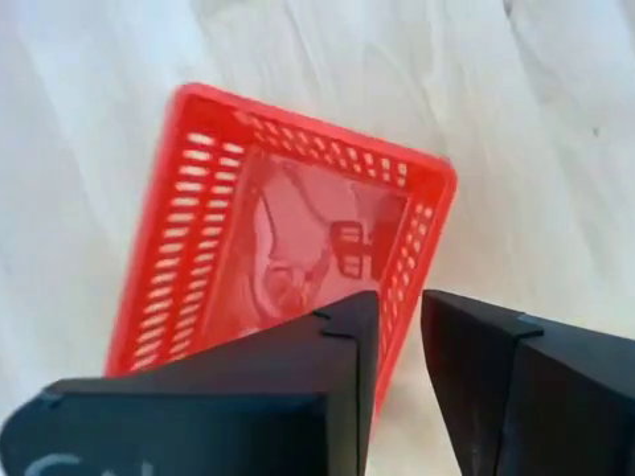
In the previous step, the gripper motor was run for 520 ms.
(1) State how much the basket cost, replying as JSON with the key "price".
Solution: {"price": "can't tell from the photo"}
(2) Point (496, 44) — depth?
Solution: 197 mm
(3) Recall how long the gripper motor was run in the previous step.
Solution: 520 ms
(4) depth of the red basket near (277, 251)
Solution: 226 mm
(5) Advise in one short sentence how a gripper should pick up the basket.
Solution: Pinch one wall at the rim gently so the thin side doesn't bend or crack.
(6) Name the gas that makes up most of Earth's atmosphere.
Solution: Nitrogen
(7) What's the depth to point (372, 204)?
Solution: 212 mm
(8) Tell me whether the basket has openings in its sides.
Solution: Yes, it does.
